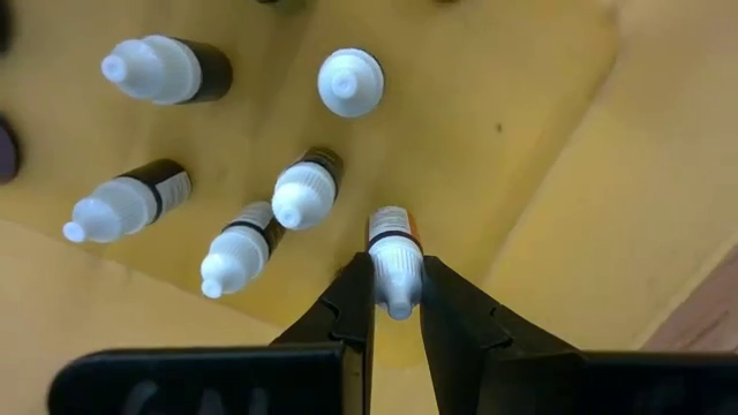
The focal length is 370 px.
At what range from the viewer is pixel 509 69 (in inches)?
5.02

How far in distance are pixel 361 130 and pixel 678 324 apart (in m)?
0.158

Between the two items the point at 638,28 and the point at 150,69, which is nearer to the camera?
the point at 150,69

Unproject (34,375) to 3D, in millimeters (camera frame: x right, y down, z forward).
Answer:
(-169, 82, 185)

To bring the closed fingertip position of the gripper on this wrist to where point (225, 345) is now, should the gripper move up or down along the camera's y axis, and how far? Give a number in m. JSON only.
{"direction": "down", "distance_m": 0.044}

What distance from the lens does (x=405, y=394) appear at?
0.587 feet

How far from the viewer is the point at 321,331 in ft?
0.210

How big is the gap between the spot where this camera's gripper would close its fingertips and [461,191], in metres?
0.049

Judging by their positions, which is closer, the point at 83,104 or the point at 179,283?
the point at 83,104

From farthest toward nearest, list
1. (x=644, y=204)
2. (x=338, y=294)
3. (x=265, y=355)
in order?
(x=644, y=204) → (x=338, y=294) → (x=265, y=355)

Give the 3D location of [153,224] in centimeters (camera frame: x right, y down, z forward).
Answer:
(-9.0, 0.6, 15.3)

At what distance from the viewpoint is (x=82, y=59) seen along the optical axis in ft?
0.431

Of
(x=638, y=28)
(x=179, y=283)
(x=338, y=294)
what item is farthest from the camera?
(x=179, y=283)

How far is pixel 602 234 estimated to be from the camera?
147 millimetres

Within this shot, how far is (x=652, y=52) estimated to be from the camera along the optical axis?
0.124m

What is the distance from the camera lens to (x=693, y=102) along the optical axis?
0.422 feet

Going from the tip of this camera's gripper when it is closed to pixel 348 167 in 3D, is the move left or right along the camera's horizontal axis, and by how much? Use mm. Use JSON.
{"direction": "left", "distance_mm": 19}

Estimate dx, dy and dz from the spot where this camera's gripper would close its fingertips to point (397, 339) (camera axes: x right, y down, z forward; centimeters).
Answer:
(0.1, 3.9, 5.8)

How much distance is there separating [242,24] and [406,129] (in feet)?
0.218

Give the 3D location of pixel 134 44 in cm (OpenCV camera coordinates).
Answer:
(-5.8, -4.1, 9.1)

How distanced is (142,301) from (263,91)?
0.111 meters

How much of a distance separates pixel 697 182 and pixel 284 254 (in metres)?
0.162

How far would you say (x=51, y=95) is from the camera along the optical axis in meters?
0.136

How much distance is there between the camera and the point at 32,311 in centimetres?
17.2

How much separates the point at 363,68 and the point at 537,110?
2.87 inches

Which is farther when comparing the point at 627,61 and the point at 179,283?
the point at 179,283
